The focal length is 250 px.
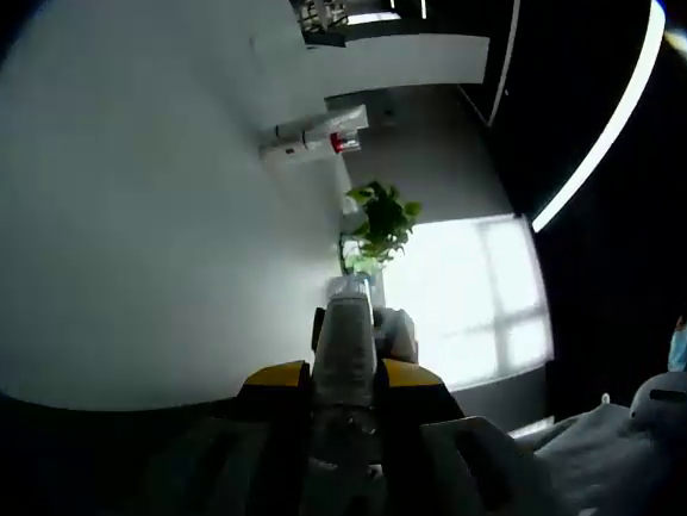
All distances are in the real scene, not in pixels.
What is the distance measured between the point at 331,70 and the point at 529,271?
3171mm

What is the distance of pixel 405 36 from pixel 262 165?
2721 millimetres

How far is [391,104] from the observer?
308.7 cm

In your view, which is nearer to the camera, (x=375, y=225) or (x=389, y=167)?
(x=375, y=225)

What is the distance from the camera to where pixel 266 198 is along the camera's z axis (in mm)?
404

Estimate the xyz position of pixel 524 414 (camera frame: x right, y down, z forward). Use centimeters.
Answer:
(190.2, 169.0, 177.3)

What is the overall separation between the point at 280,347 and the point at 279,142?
0.335 m

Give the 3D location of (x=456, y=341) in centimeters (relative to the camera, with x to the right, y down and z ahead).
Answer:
(110.9, 83.2, 222.2)

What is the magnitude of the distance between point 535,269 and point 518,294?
38.3 cm

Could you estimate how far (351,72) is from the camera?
2.309m

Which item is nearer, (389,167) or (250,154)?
(250,154)

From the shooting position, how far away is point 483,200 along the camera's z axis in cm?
253.6

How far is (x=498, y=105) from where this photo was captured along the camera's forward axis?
238.1cm

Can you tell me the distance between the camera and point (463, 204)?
2561 millimetres

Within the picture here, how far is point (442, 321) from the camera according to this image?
2314 millimetres

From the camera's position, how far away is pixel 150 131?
0.155 m
